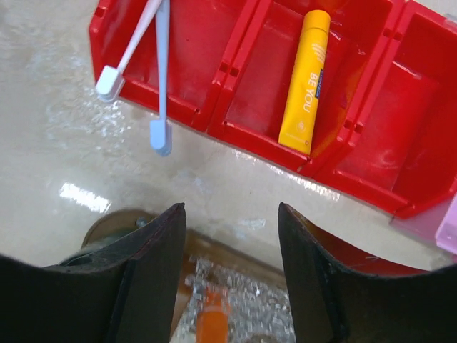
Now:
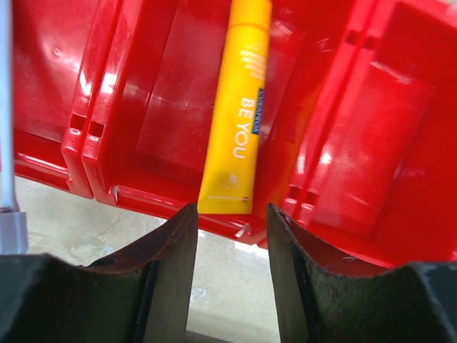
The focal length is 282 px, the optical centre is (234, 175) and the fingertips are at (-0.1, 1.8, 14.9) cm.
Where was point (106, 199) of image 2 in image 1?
[215, 131]
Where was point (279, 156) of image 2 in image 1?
[331, 116]
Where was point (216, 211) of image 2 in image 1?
[289, 145]
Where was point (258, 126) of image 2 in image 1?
[318, 93]
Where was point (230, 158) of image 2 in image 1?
[301, 110]
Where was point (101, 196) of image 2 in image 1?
[213, 127]
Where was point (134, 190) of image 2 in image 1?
[237, 125]
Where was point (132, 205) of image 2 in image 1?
[231, 137]
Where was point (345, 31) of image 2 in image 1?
[382, 30]
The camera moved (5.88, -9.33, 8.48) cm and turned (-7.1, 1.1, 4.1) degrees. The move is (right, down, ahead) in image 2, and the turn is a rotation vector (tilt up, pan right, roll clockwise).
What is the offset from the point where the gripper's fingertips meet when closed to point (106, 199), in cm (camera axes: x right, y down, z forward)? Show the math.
Match in image 1: (215, 131)
Lens distortion: small
Corrected for the turn = (215, 131) rotated by (7.1, -1.1, -4.1) degrees = (204, 96)
Disparity in y = 96 − 199 = -103 px
Pixels from centre = 96 − 175 = -79 px
Depth = (focal length × move down − pixels from centre × move ahead) / disparity = (282 × (-9.33) − (-79) × 8.48) / (-103) = (-2631.06 − (-669.92)) / (-103) = -1961.14 / (-103) = 19.0 cm
Right of the camera = (x − centre x) × depth / focal length = (106 − 234) × 19.0 / 282 = -8.6 cm
Down from the camera = (y − centre y) × depth / focal length = (199 − 175) × 19.0 / 282 = 1.6 cm
From the fingertips = (right, down, depth) − fingertips = (-8.6, 1.6, 19.0) − (-0.1, 1.8, 14.9) = (-8.5, -0.2, 4.1) cm
Is that point where the fingertips would close? no
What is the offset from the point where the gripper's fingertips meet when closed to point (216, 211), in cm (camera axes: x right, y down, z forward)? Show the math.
Match in image 1: (289, 145)
Lens distortion: small
Corrected for the turn = (289, 145) rotated by (7.1, -1.1, -4.1) degrees = (281, 105)
Disparity in y = 105 − 211 = -106 px
Pixels from centre = 105 − 175 = -70 px
Depth = (focal length × move down − pixels from centre × move ahead) / disparity = (282 × (-9.33) − (-70) × 8.48) / (-106) = (-2631.06 − (-593.6)) / (-106) = -2037.46 / (-106) = 19.2 cm
Right of the camera = (x − centre x) × depth / focal length = (216 − 234) × 19.2 / 282 = -1.2 cm
Down from the camera = (y − centre y) × depth / focal length = (211 − 175) × 19.2 / 282 = 2.5 cm
From the fingertips = (right, down, depth) − fingertips = (-1.2, 2.5, 19.2) − (-0.1, 1.8, 14.9) = (-1.1, 0.7, 4.3) cm
Is that point where the fingertips would close? no
